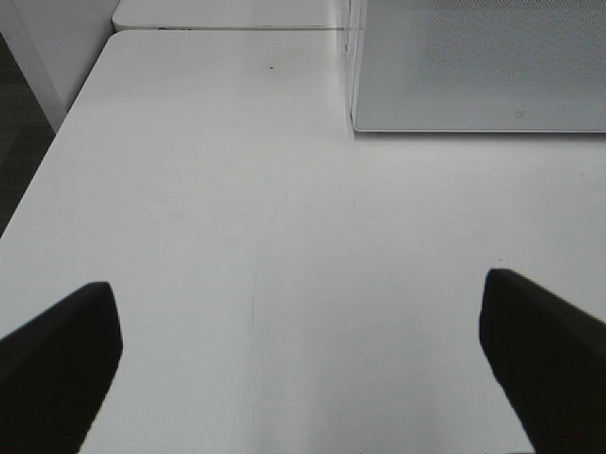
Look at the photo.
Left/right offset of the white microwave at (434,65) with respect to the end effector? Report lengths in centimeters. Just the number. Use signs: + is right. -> 13.7
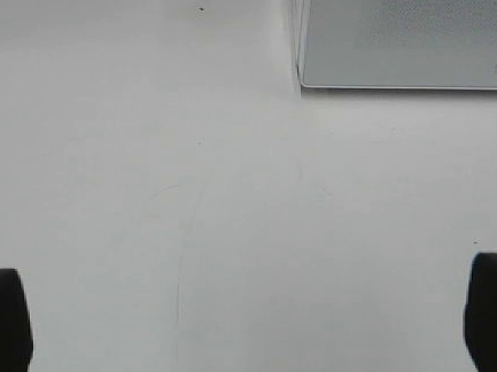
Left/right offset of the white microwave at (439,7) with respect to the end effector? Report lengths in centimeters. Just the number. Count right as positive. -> 16.2
